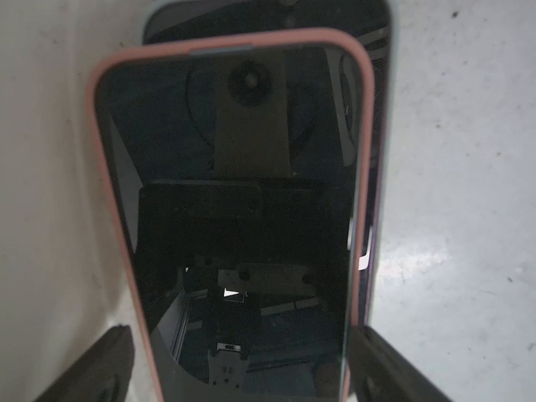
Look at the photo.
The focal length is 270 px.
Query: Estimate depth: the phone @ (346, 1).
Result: Around 7.4 cm.
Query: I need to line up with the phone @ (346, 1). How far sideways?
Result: My estimate is 3.2 cm right.
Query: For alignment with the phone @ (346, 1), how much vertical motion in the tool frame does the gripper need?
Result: Around 9.6 cm up, I think.
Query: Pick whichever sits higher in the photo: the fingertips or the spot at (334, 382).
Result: In the photo, the fingertips appear higher than the spot at (334, 382).
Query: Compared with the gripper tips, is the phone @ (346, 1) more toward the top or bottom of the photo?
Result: The phone @ (346, 1) is nearer the top of the photo than the gripper tips.
